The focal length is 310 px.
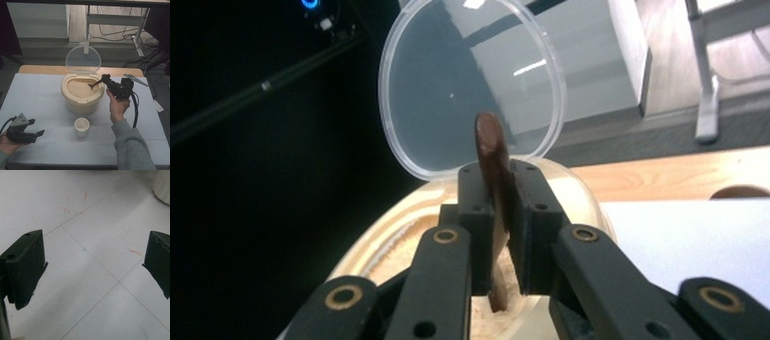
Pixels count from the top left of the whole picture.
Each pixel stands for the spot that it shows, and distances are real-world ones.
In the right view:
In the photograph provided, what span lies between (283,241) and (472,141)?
112.8 centimetres

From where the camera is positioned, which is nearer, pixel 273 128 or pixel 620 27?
pixel 273 128

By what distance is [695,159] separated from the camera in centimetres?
36.2

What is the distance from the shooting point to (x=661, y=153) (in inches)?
52.92

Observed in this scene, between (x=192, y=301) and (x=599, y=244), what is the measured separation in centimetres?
125.8

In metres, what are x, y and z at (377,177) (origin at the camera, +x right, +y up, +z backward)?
(-0.411, -0.032, -1.380)

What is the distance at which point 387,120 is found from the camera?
0.881 feet

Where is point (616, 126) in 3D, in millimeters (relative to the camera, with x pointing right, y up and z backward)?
(814, 241, -1685)

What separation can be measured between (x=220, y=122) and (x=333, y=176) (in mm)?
402

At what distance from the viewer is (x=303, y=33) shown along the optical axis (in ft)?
3.887

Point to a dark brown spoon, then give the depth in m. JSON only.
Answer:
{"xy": [492, 150], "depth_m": 0.088}

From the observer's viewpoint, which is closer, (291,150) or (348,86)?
(291,150)

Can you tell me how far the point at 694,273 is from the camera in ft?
0.800

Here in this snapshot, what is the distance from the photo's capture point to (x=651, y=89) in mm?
1760

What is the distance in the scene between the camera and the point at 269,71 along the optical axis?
1.082 m

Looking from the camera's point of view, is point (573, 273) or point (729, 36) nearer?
point (573, 273)

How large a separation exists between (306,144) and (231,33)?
42.0 cm

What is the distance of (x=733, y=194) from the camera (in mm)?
310
